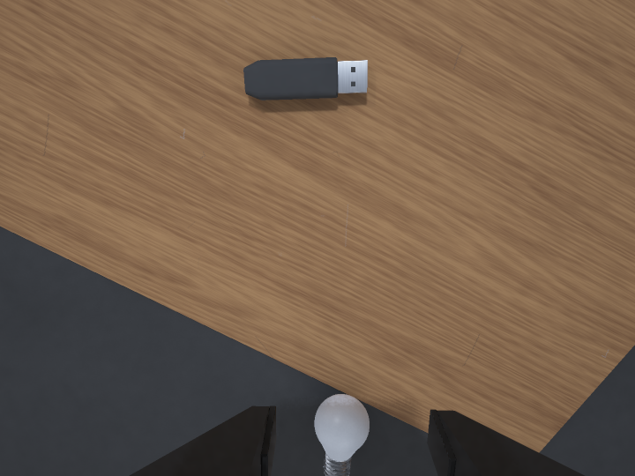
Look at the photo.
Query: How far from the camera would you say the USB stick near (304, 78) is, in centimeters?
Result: approximately 16.4 cm
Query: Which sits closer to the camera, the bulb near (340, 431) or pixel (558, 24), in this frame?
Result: pixel (558, 24)
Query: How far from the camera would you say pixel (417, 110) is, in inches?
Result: approximately 6.8 in
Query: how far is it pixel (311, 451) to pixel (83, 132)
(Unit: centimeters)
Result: approximately 20.0 cm
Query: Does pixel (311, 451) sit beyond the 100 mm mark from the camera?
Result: yes
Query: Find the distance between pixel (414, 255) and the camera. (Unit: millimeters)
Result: approximately 191 mm
